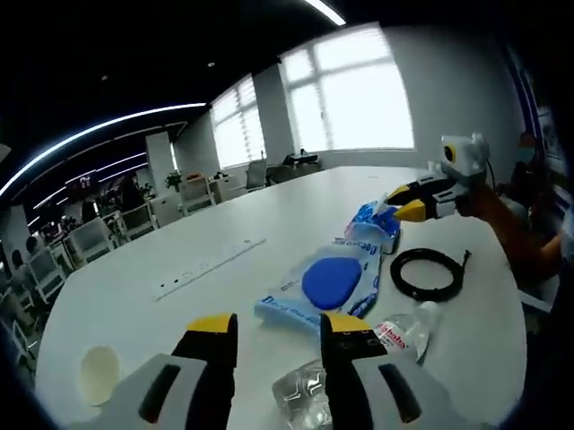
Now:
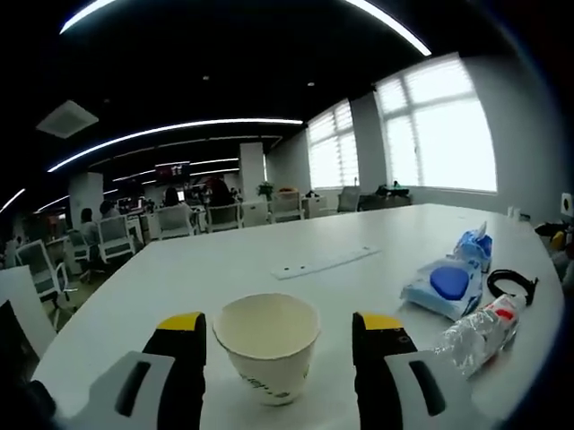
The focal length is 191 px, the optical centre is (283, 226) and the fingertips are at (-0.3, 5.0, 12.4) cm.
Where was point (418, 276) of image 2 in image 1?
[287, 280]
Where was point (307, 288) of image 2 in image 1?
[176, 307]
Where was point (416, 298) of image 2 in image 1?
[272, 318]
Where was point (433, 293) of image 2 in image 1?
[299, 306]
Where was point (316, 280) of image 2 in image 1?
[186, 294]
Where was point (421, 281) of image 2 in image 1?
[290, 287]
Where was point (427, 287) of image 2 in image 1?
[296, 295]
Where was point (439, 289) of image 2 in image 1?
[312, 297]
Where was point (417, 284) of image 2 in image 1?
[281, 294]
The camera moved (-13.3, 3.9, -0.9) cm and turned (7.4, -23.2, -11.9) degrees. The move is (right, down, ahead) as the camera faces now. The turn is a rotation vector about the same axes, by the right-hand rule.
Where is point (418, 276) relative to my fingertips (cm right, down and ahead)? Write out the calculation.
Match in image 1: (287, 280)
Lens distortion: too large to triangulate
Depth by eye ≈ 25.3 cm
Right of the camera ≈ 22.7 cm
Down from the camera ≈ 8.4 cm
From the fingertips = (right, down, depth) - fingertips = (22.7, 8.4, 25.3) - (-0.3, 5.0, 12.4) = (23.0, 3.4, 12.9) cm
Would closing now pinch that exact spot? no
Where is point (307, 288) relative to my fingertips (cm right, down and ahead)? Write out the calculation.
Match in image 1: (176, 307)
Lens distortion: too large to triangulate
Depth by eye ≈ 31.2 cm
Right of the camera ≈ 4.1 cm
Down from the camera ≈ 10.6 cm
From the fingertips = (right, down, depth) - fingertips = (4.1, 10.6, 31.2) - (-0.3, 5.0, 12.4) = (4.4, 5.6, 18.8) cm
Would closing now pinch that exact spot? no
